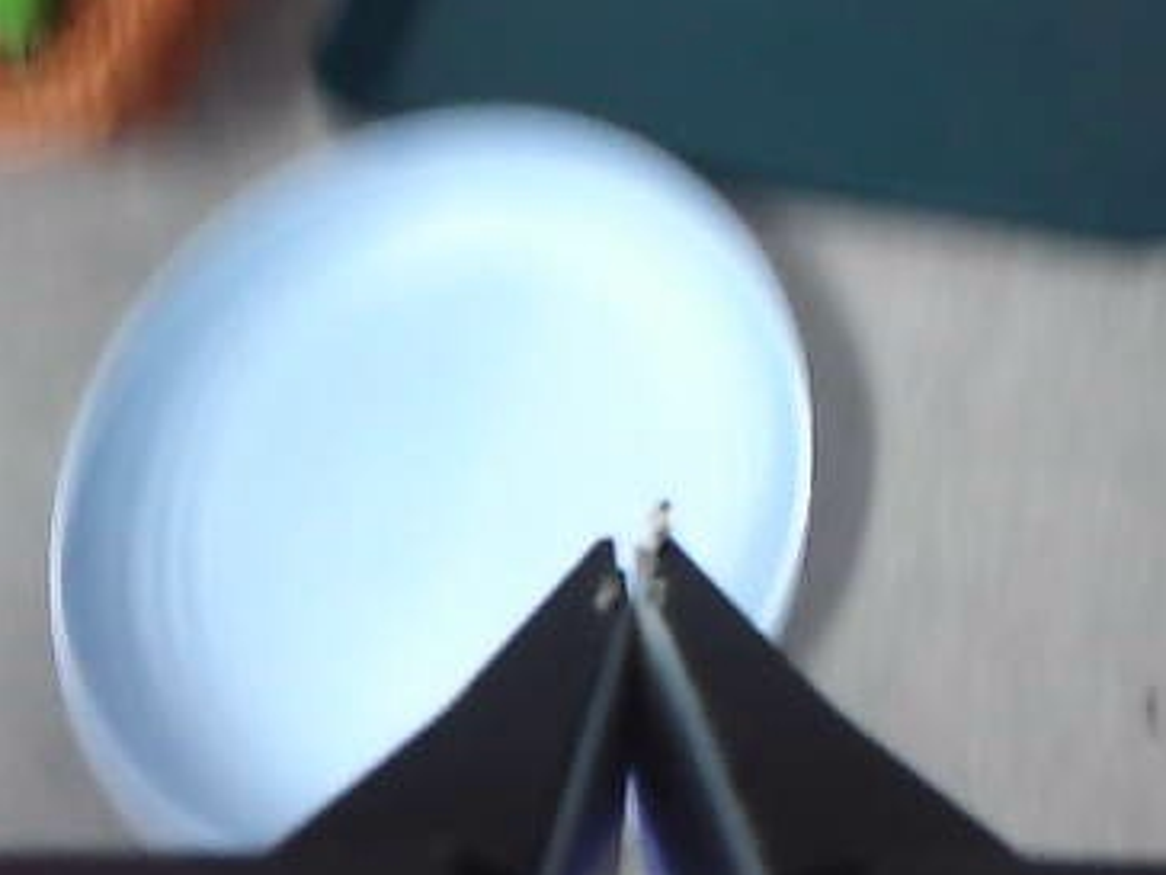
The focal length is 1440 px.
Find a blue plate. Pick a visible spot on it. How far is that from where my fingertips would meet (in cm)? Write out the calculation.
Where the fingertips would meet: at (645, 643), depth: about 12.3 cm
Blue plate: at (385, 431), depth: about 39.1 cm
Forward = object depth - fingertip depth = 39.1 - 12.3 = 26.8 cm
Right of the fingertips: about -6.8 cm
Down from the fingertips: about 0.7 cm
Straight-line distance = sqrt(forward^2 + right^2 + down^2) = sqrt(26.8^2 + (-6.8)^2 + 0.7^2) = 27.7 cm
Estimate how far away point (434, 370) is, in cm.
39.5
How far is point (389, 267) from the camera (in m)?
0.411
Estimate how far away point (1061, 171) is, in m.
0.362
